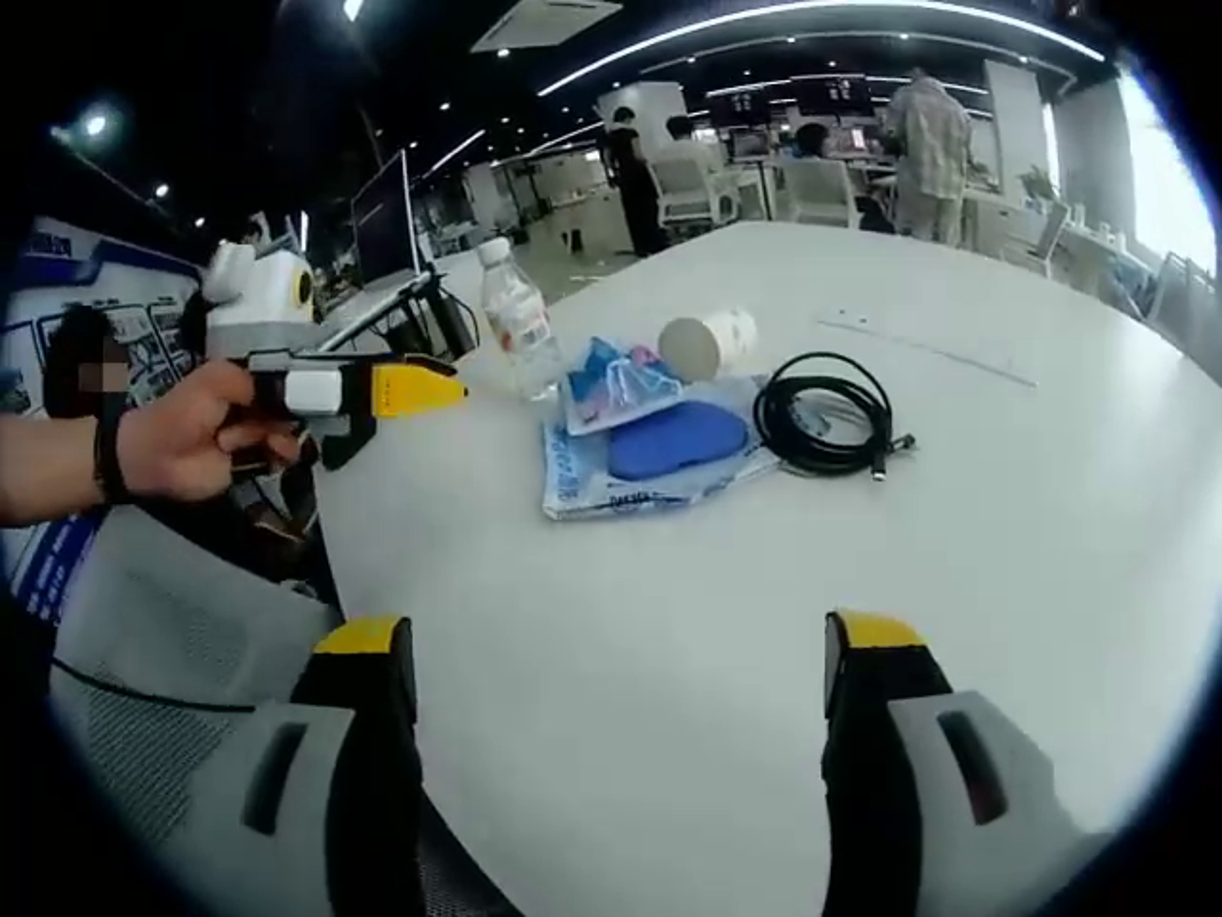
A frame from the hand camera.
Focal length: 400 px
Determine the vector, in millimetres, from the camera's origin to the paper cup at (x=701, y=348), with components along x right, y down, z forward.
74, -89, 341
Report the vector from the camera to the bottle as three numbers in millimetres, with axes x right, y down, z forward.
-95, -137, 358
